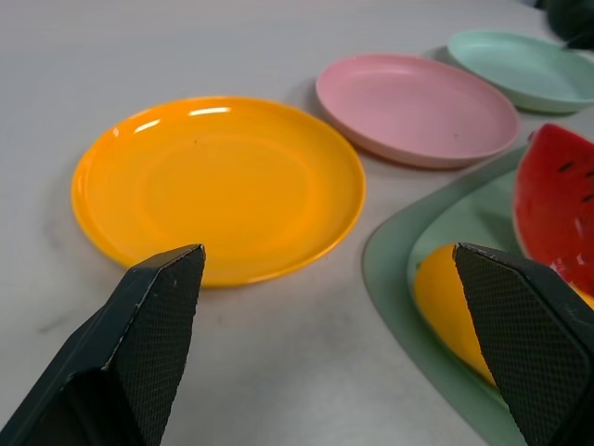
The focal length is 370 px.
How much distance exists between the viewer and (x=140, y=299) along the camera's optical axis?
0.220ft

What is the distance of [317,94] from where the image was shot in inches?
13.13

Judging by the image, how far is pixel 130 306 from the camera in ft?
0.216

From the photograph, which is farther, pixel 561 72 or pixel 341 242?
pixel 561 72

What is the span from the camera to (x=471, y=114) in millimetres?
360

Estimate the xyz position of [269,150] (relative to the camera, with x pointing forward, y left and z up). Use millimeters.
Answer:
(295, 22, 60)

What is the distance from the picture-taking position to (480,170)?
0.302 metres

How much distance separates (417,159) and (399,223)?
6.7cm

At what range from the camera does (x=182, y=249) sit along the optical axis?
3.73 inches

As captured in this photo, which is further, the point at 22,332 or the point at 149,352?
the point at 22,332

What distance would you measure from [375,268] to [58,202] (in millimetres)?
212

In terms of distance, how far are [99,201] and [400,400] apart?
0.213m

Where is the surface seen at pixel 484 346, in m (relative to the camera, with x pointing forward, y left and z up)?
(0.088, -0.046, -0.030)

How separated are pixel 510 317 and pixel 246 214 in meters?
0.191

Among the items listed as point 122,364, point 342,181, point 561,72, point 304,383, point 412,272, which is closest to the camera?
point 122,364

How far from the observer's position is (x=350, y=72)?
388 mm

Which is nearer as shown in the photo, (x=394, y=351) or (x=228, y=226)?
(x=394, y=351)

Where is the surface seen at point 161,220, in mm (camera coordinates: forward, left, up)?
(235, 87, 3)

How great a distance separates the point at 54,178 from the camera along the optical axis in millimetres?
255

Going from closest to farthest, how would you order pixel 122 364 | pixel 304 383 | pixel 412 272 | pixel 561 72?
pixel 122 364 → pixel 304 383 → pixel 412 272 → pixel 561 72

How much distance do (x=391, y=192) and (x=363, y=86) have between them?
153mm

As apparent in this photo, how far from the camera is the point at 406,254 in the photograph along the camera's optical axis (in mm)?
234

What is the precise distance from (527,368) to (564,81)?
495 mm
